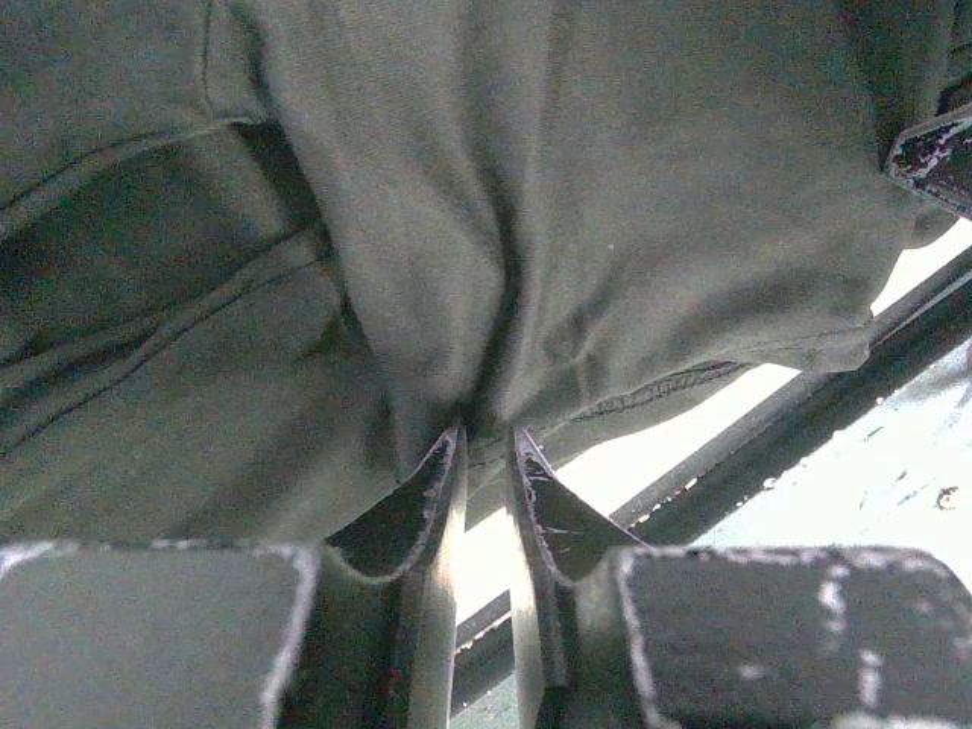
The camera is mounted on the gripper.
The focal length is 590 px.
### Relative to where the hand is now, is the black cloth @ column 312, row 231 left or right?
Left

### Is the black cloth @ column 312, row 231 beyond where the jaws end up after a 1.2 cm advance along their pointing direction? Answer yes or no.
Yes

